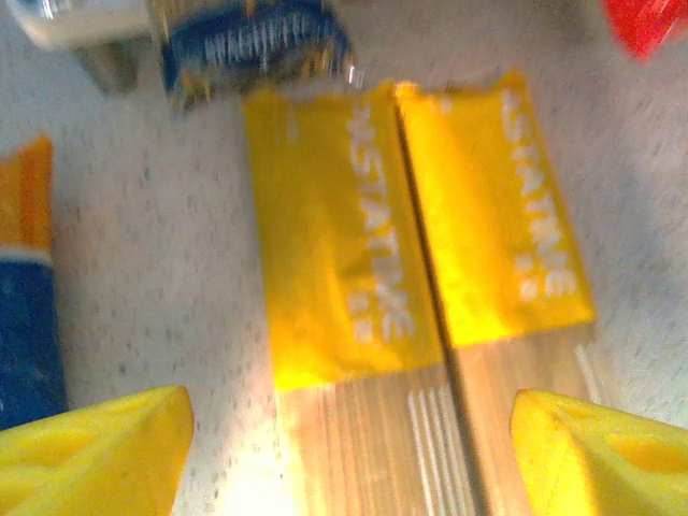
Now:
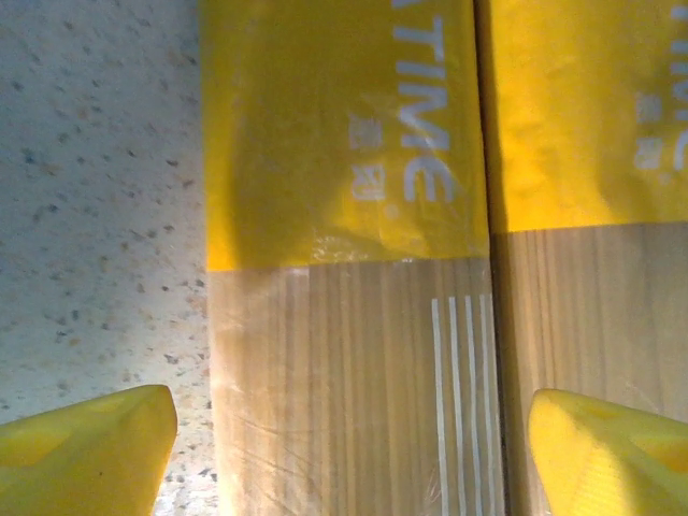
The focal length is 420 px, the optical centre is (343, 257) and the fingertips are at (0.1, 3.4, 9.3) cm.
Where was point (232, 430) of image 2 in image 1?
[299, 487]
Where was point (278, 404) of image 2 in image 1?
[325, 467]
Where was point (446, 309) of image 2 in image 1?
[418, 399]
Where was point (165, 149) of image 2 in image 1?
[242, 317]
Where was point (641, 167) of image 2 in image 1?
[526, 298]
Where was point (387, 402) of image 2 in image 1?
[389, 461]
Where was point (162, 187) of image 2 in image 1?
[243, 341]
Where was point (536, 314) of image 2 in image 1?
[478, 396]
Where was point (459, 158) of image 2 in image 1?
[415, 308]
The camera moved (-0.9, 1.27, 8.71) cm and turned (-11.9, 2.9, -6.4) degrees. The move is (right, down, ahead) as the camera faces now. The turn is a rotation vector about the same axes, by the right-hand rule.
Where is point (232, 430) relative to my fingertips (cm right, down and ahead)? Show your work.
Match in image 1: (299, 487)
Lens distortion: small
With the camera's turn undone = (299, 487) rotated by (11.9, -2.9, 6.4) degrees = (263, 378)
Shift in y = 378 - 430 = -52 px
Pixels from centre = 378 - 257 = 121 px
Depth = (focal length * move down - pixels from centre * move ahead) / shift = (420 * 1.27 - 121 * 8.71) / (-52) = (533.4 - 1053.91) / (-52) = -520.51 / (-52) = 10.0 cm
Right of the camera = (x - centre x) * depth / focal length = (232 - 343) * 10.0 / 420 = -2.6 cm
Down from the camera = (y - centre y) * depth / focal length = (430 - 257) * 10.0 / 420 = 4.1 cm
Offset = (right, down, depth) - fingertips = (-2.6, 4.1, 10.0) - (0.1, 3.4, 9.3) = (-2.7, 0.7, 0.7) cm
If I closed now, would that point be between the fingertips? maybe
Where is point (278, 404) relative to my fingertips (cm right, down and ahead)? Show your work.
Match in image 1: (325, 467)
Lens distortion: small
With the camera's turn undone = (325, 467) rotated by (11.9, -2.9, 6.4) degrees = (289, 364)
Shift in y = 364 - 404 = -40 px
Pixels from centre = 364 - 257 = 107 px
Depth = (focal length * move down - pixels from centre * move ahead) / shift = (420 * 1.27 - 107 * 8.71) / (-40) = (533.4 - 931.97) / (-40) = -398.57 / (-40) = 10.0 cm
Right of the camera = (x - centre x) * depth / focal length = (278 - 343) * 10.0 / 420 = -1.5 cm
Down from the camera = (y - centre y) * depth / focal length = (404 - 257) * 10.0 / 420 = 3.5 cm
Offset = (right, down, depth) - fingertips = (-1.5, 3.5, 10.0) - (0.1, 3.4, 9.3) = (-1.6, 0.1, 0.7) cm
If I closed now, would that point be between the fingertips? maybe
